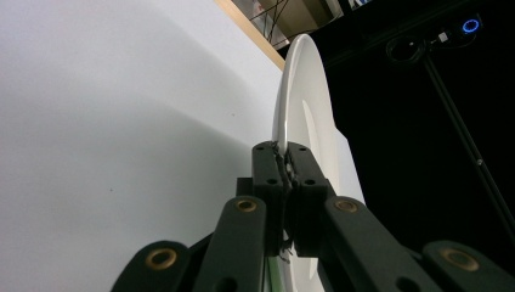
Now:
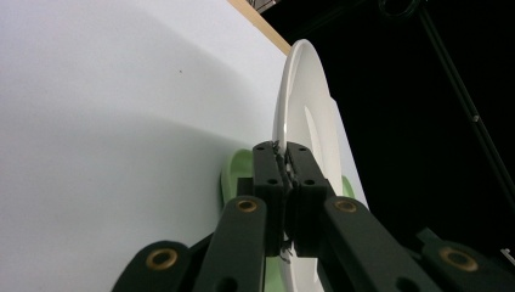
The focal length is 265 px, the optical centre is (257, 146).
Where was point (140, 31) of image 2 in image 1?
[206, 82]
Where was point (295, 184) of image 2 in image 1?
on the gripper
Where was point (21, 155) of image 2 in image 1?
[141, 181]
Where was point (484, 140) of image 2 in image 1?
[487, 182]
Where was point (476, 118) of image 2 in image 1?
[480, 162]
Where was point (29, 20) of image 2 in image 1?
[145, 79]
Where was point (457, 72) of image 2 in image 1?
[460, 116]
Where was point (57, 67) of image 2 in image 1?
[160, 114]
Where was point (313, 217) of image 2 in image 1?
on the gripper
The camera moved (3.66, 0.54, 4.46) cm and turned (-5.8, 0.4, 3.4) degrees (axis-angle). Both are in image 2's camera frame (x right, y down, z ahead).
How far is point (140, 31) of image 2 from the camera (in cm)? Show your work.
Match in image 1: (206, 82)
Lens distortion: small
Corrected for the turn = (206, 82) rotated by (5.8, -0.4, -3.4) degrees = (198, 56)
Shift in x = 198 - 140 = 58 px
Pixels from centre = 198 - 257 = -59 px
Depth = (focal length * move right - pixels from centre * move ahead) / shift = (265 * 3.66 - (-59) * 4.46) / 58 = (969.9 - (-263.14)) / 58 = 1233.04 / 58 = 21.3 cm
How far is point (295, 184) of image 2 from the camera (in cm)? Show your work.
Match in image 1: it moves with the camera, so can't triangulate
Estimated depth ≈ 8.8 cm
